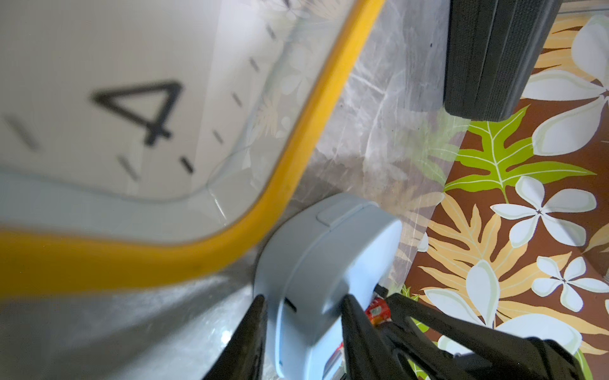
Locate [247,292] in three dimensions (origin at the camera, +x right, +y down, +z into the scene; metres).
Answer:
(-0.027, 0.049, 0.106)

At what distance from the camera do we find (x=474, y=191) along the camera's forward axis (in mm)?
521

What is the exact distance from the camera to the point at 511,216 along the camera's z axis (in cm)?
47.7

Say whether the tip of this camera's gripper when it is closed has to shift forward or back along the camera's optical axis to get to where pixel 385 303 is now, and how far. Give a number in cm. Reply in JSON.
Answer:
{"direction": "forward", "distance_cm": 4.5}

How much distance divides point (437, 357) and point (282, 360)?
83 millimetres

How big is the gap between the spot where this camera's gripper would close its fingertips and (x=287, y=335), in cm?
1.2

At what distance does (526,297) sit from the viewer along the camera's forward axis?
0.454 metres

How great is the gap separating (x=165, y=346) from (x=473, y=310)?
662mm

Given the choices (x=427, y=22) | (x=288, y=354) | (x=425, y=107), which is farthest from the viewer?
(x=425, y=107)

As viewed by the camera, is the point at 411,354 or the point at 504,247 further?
the point at 504,247

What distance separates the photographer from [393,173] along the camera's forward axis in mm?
209

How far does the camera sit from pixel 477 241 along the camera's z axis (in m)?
0.511

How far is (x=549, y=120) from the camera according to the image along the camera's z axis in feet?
1.478

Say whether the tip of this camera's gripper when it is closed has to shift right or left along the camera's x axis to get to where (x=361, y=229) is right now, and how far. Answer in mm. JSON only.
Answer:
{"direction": "right", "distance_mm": 28}

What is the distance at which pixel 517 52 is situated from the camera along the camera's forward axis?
171 mm

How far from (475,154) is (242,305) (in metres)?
0.633

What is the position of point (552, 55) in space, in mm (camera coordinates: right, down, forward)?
(534, -267, 456)

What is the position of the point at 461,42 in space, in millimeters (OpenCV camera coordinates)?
(140, -121, 189)

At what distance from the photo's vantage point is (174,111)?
33 mm

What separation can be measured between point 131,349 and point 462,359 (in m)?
0.183

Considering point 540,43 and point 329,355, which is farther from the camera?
point 540,43

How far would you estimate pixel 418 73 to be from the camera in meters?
0.174

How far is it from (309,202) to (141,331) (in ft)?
0.275

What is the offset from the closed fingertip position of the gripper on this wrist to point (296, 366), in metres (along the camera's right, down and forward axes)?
(-0.003, 0.024, -0.001)

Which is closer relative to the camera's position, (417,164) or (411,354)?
(411,354)

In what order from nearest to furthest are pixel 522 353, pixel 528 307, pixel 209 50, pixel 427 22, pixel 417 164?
pixel 209 50, pixel 522 353, pixel 427 22, pixel 417 164, pixel 528 307

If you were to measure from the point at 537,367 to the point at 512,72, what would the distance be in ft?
0.672
